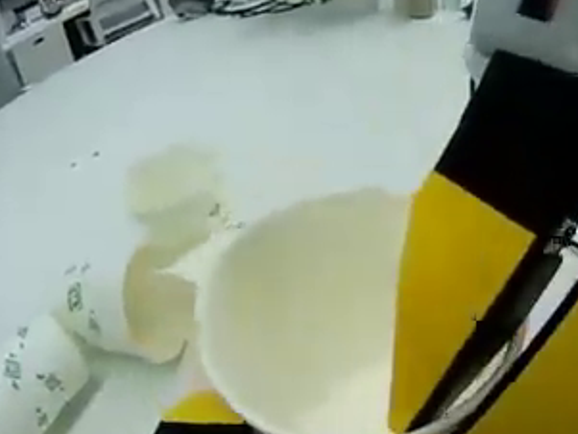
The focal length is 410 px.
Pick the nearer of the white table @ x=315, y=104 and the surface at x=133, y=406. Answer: surface at x=133, y=406
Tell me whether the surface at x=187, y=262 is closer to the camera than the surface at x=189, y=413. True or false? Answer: False.
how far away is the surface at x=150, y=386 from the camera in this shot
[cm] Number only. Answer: 23.5
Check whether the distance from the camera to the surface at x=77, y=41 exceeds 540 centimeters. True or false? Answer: False.
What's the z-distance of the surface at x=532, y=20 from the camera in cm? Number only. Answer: 4.9
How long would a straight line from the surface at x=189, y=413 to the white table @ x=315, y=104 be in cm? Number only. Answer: 42.5
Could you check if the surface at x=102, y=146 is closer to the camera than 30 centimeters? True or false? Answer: False.
